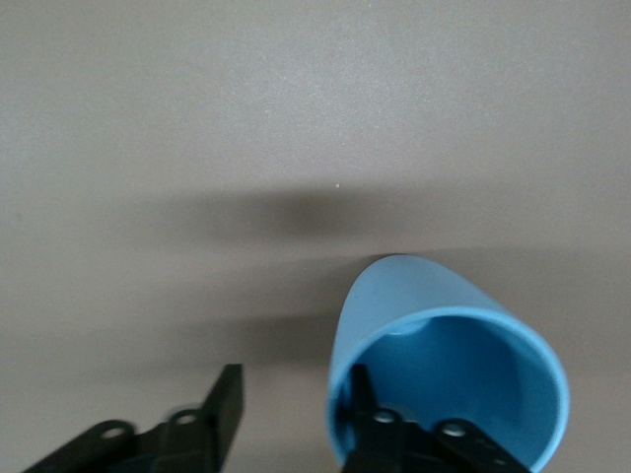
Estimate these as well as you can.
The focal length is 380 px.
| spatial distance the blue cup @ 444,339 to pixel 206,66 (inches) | 7.6 |
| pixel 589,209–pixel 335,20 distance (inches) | 6.6 |
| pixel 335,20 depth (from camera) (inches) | 7.3 |
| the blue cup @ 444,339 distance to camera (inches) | 8.4 |
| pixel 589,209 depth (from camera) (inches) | 8.2 |
